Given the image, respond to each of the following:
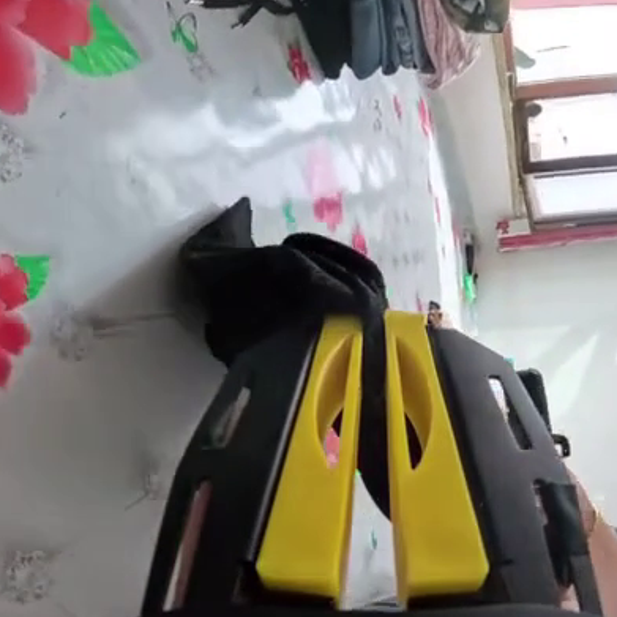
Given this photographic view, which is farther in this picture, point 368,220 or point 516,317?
point 516,317

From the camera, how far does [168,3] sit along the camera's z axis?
316mm

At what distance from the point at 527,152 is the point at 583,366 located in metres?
1.242

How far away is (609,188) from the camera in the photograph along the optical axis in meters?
2.104

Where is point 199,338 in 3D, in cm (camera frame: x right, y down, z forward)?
(-8.4, 2.3, 34.0)

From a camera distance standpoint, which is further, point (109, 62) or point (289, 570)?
point (109, 62)

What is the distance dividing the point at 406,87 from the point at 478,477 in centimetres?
144.4

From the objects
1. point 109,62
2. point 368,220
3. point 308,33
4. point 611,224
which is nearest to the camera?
point 109,62

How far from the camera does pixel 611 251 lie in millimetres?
2160

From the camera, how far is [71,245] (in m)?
0.243

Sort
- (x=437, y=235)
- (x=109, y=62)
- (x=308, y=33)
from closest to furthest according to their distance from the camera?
(x=109, y=62), (x=308, y=33), (x=437, y=235)

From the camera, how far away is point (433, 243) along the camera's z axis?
143.7cm

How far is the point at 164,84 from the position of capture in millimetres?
318

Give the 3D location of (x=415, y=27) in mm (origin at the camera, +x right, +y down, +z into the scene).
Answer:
(144, -414, 562)

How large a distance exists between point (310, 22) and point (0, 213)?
54.2cm

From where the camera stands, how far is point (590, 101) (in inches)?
73.79

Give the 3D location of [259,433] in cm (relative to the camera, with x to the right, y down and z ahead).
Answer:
(-1.0, 2.4, 8.4)

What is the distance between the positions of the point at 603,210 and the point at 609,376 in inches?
34.02

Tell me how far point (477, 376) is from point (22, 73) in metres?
0.272

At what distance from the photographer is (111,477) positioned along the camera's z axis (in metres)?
0.243

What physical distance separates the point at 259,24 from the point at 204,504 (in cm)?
53.4

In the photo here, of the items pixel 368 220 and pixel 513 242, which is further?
pixel 513 242

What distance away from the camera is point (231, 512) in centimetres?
7.0
